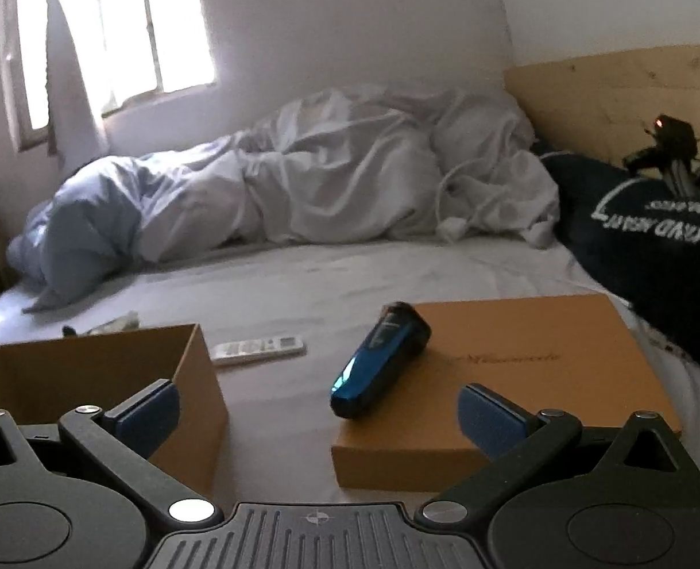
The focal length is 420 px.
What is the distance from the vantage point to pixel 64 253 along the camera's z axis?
2.894 ft

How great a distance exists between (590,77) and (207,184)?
1.058m

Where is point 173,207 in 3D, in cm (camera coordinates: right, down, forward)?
(-43.9, -19.4, 100.6)

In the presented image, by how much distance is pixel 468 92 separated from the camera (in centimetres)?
118.6

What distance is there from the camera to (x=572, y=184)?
2.740 feet

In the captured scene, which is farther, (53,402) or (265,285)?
(265,285)

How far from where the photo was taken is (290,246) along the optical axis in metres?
1.009

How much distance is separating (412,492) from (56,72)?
1.683 meters

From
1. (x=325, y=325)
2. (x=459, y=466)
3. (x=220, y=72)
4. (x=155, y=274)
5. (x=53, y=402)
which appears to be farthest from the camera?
(x=220, y=72)

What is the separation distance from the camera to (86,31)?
1.236 m

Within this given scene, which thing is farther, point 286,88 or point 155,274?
point 286,88

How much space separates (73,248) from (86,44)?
3.127ft

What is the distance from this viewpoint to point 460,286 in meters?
0.683

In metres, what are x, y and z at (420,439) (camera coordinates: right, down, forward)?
(0.056, 0.120, 0.317)

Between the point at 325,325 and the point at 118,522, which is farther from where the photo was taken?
the point at 325,325

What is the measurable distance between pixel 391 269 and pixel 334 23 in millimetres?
1037

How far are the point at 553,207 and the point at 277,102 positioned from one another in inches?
39.78

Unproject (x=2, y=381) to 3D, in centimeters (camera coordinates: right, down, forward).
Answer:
(-42.1, 11.9, 39.1)

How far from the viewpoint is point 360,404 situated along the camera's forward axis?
33.8cm

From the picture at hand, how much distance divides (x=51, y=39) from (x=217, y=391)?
5.137 feet

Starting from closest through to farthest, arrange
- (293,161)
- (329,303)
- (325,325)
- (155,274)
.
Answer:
1. (325,325)
2. (329,303)
3. (155,274)
4. (293,161)

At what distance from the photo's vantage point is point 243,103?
139.4 centimetres

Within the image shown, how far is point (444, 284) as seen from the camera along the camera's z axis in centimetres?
69.2
